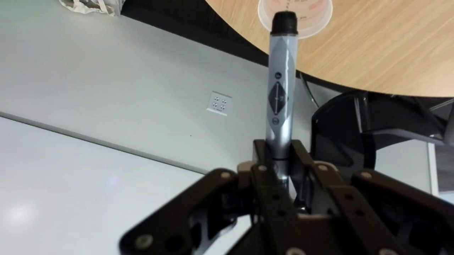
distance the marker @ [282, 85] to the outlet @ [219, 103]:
125.4 centimeters.
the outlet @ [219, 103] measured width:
11.6 centimeters.
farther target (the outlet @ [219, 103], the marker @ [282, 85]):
The outlet.
